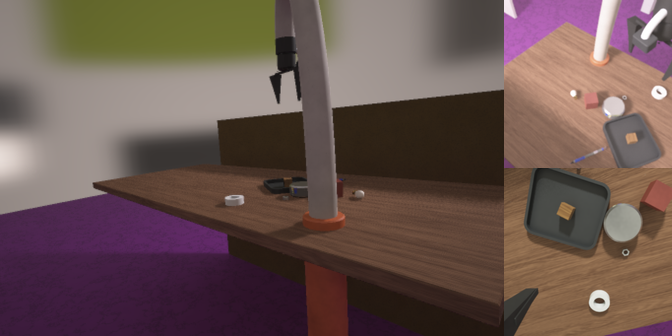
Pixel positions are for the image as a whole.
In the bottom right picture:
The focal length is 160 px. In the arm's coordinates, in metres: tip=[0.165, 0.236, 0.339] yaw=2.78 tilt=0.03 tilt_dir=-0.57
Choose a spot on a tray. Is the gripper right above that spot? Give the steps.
Tray: at (573, 194)
Going straight down, the gripper lands at: (607, 231)
Error right in the image ≈ -0.078 m
Error up in the image ≈ 0.077 m
Image right, in the arm's axes = (cos(yaw), sin(yaw)) = (cos(2.78), sin(2.78)) = (-0.935, 0.354)
Image up, in the arm's axes = (-sin(yaw), cos(yaw)) = (-0.354, -0.935)
Move = error right * image right + error up * image up = -0.078 * (-0.935, 0.354) + 0.077 * (-0.354, -0.935) = (0.046, -0.100) m
Target = tip + move = (0.165, 0.236) + (0.046, -0.100) = (0.211, 0.136) m
Length of the move = sqrt(0.046^2 + (-0.100)^2) = 0.110 m
Lined up (within 0.02 m)? 0.110 >= 0.02, so no
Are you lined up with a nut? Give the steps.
Nut: at (626, 253)
Going straight down, the gripper lands at: (607, 231)
Error right in the image ≈ 0.049 m
Error up in the image ≈ -0.061 m
Image right, in the arm's axes = (cos(yaw), sin(yaw)) = (cos(2.78), sin(2.78)) = (-0.935, 0.354)
Image up, in the arm's axes = (-sin(yaw), cos(yaw)) = (-0.354, -0.935)
Move = error right * image right + error up * image up = 0.049 * (-0.935, 0.354) + (-0.061) * (-0.354, -0.935) = (-0.024, 0.074) m
Target = tip + move = (0.165, 0.236) + (-0.024, 0.074) = (0.141, 0.310) m
Length of the move = sqrt((-0.024)^2 + 0.074^2) = 0.078 m
Lined up (within 0.02 m)? 0.078 >= 0.02, so no
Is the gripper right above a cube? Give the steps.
Cube: at (658, 195)
Going straight down, the gripper lands at: (607, 231)
Error right in the image ≈ 0.099 m
Error up in the image ≈ 0.075 m
Image right, in the arm's axes = (cos(yaw), sin(yaw)) = (cos(2.78), sin(2.78)) = (-0.935, 0.354)
Image up, in the arm's axes = (-sin(yaw), cos(yaw)) = (-0.354, -0.935)
Move = error right * image right + error up * image up = 0.099 * (-0.935, 0.354) + 0.075 * (-0.354, -0.935) = (-0.119, -0.035) m
Target = tip + move = (0.165, 0.236) + (-0.119, -0.035) = (0.046, 0.201) m
Length of the move = sqrt((-0.119)^2 + (-0.035)^2) = 0.124 m
Lined up (within 0.02 m)? 0.124 >= 0.02, so no
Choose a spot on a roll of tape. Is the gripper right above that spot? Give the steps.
Roll of tape: at (599, 306)
Going straight down, the gripper lands at: (607, 231)
Error right in the image ≈ -0.016 m
Error up in the image ≈ -0.211 m
Image right, in the arm's axes = (cos(yaw), sin(yaw)) = (cos(2.78), sin(2.78)) = (-0.935, 0.354)
Image up, in the arm's axes = (-sin(yaw), cos(yaw)) = (-0.354, -0.935)
Move = error right * image right + error up * image up = -0.016 * (-0.935, 0.354) + (-0.211) * (-0.354, -0.935) = (0.090, 0.192) m
Target = tip + move = (0.165, 0.236) + (0.090, 0.192) = (0.255, 0.428) m
Length of the move = sqrt(0.090^2 + 0.192^2) = 0.212 m
Lined up (within 0.02 m)? 0.212 >= 0.02, so no
